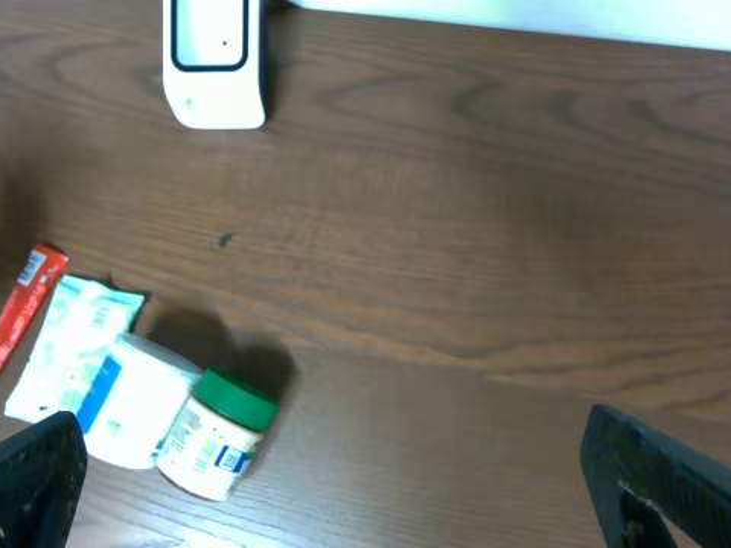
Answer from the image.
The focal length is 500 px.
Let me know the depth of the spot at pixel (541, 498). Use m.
0.408 m
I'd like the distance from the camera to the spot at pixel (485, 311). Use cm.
44.4 cm
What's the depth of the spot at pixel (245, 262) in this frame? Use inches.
18.0 in
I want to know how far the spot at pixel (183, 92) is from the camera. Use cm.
43.6 cm
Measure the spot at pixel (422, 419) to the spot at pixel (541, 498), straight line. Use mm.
110 mm
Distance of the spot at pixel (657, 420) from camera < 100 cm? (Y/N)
Y
